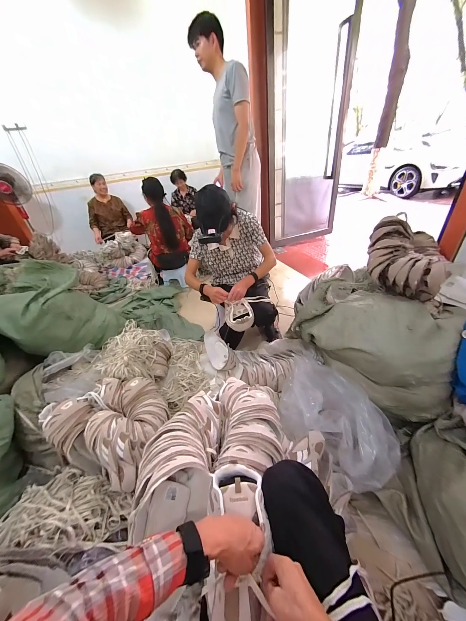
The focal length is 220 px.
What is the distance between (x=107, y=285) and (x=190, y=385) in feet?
5.641

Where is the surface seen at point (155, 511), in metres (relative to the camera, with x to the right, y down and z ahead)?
(-0.163, 0.420, 0.461)

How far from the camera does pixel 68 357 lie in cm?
117.9

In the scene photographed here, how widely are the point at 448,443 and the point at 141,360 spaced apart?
49.55 inches

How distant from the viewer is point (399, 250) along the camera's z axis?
872 mm

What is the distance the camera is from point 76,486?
0.730 meters

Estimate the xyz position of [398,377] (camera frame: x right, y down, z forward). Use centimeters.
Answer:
(52.5, 21.2, 70.1)

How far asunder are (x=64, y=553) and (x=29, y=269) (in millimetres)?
1345

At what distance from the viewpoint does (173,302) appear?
1943 mm

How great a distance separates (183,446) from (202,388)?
0.642m

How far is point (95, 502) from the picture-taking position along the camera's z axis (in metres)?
0.695

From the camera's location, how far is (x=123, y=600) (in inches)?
8.85

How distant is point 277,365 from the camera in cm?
105.9

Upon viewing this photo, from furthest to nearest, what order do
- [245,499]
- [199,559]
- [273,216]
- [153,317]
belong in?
[273,216], [153,317], [245,499], [199,559]

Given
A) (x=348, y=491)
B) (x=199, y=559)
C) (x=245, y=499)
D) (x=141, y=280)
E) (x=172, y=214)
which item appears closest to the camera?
(x=199, y=559)

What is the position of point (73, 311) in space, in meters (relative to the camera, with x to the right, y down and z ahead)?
(-0.905, 0.008, 1.250)

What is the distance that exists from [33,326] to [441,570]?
5.644 feet

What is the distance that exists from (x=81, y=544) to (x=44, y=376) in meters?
0.741

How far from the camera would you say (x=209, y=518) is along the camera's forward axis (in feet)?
1.091

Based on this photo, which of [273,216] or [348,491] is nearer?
[348,491]

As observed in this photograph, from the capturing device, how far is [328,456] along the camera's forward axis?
0.719 meters

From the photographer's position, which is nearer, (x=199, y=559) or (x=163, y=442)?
(x=199, y=559)

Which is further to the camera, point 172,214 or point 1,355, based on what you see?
point 172,214
